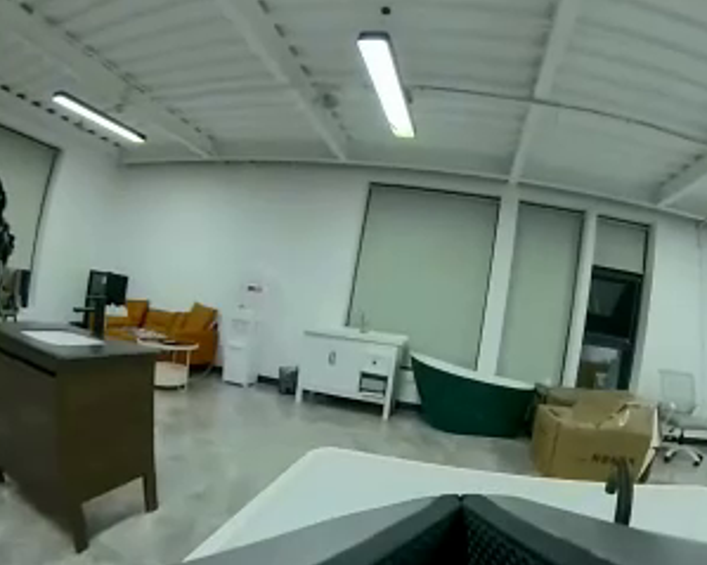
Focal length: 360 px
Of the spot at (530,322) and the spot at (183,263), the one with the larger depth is the spot at (183,263).
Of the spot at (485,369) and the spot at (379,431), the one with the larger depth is the spot at (485,369).
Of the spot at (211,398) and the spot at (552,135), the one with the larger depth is the spot at (211,398).
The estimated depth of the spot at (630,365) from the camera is 3.21m.
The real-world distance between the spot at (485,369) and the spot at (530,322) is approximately 0.74m.
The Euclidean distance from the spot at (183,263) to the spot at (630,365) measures 5.76m.
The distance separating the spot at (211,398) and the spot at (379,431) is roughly 1.67m.
